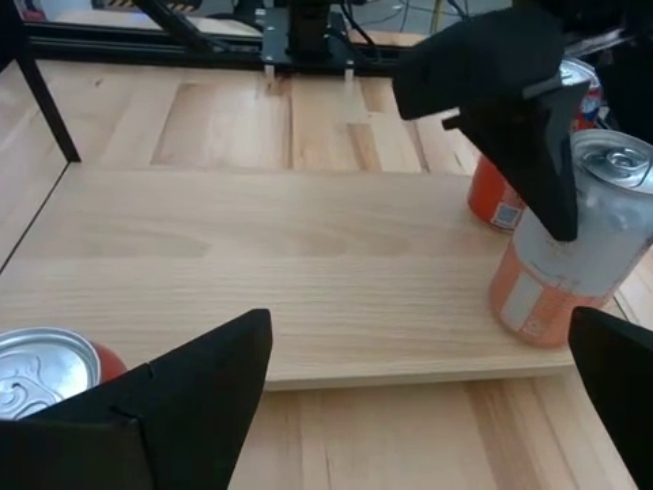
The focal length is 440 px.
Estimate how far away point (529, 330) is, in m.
0.285
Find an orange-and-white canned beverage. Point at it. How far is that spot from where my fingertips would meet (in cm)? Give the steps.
Where the fingertips would meet: pixel (427, 323), depth ≈ 10.9 cm
Orange-and-white canned beverage: pixel (558, 276), depth ≈ 24.8 cm
Forward = object depth − fingertip depth = 24.8 − 10.9 = 13.9 cm
Right of the fingertips ≈ 8.7 cm
Down from the fingertips ≈ -0.2 cm
Straight-line distance = √(forward² + right² + down²) = √(13.9² + 8.7² + (-0.2)²) = 16.4 cm
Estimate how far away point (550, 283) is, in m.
0.253
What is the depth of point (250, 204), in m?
0.344
